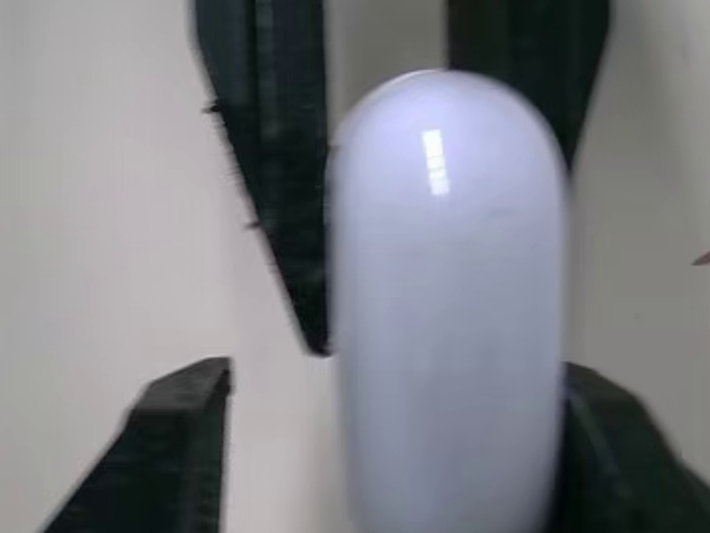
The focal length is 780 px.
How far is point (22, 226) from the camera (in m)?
0.178
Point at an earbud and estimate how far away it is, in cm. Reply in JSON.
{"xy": [447, 172], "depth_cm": 6.5}
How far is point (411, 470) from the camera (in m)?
0.069
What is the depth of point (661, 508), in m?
0.062
